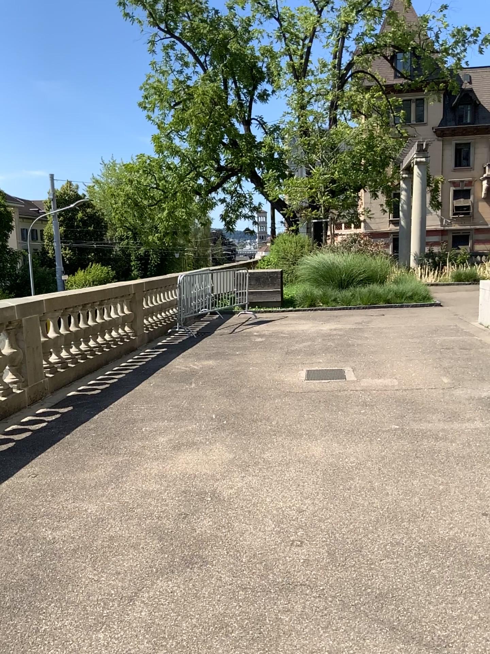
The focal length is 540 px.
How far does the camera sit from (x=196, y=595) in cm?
234

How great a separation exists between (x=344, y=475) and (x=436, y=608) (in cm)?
126

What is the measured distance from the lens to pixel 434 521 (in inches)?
111

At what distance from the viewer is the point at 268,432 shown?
14.0 ft

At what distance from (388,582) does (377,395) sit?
2.59m

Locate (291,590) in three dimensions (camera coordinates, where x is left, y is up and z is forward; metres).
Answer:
(-0.20, -1.16, 2.34)

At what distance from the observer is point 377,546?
2.62 meters

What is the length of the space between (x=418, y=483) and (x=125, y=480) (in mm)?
1855

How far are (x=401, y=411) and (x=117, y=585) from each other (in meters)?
2.74

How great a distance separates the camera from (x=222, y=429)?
4.42m

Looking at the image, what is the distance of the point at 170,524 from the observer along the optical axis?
298 cm

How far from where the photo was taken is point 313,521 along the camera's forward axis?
290 centimetres

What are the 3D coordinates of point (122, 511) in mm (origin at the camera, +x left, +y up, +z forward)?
(705, -1109, 3154)

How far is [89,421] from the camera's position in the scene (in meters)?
4.82

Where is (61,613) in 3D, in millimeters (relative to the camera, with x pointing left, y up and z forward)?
(769, -1234, 2287)

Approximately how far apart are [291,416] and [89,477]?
1725 millimetres

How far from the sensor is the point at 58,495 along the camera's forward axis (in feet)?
11.1
